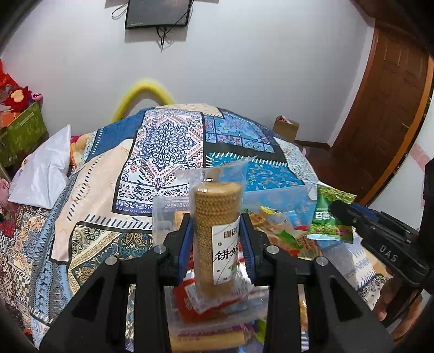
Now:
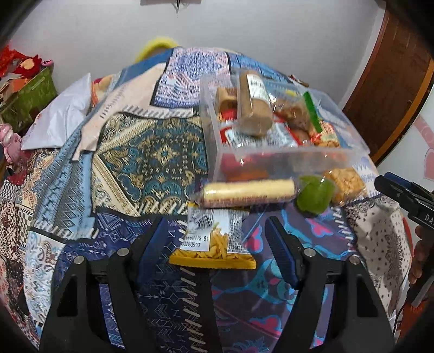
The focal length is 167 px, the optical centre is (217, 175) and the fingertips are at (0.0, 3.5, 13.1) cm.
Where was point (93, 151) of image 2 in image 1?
[66, 263]
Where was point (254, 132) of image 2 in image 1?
[213, 300]
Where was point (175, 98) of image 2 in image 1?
[139, 200]
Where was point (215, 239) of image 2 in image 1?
out of view
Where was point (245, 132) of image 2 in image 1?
[204, 298]
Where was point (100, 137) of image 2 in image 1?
[70, 249]
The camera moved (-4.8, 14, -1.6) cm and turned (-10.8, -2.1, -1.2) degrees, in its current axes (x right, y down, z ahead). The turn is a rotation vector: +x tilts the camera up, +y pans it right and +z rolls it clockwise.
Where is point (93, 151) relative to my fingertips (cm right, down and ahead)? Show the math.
In image 1: (66, 263)
Lens distortion: too large to triangulate
Depth: about 20.0 cm
Right of the camera: about -18.8 cm
Down from the camera: about -3.5 cm
Offset = (right, down, depth) - fingertips = (-18.8, -3.5, 20.0) - (0.0, 3.5, 13.1) = (-18.8, -7.0, 6.9) cm
Between the fingers? no
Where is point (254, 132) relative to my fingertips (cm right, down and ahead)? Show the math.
In image 1: (213, 300)
Lens distortion: too large to triangulate
Depth: about 16.9 cm
Right of the camera: about 3.9 cm
Down from the camera: about -4.5 cm
Offset = (right, down, depth) - fingertips = (3.9, -4.5, 16.9) - (0.0, 3.5, 13.1) = (3.9, -8.0, 3.8) cm
Between the fingers? no
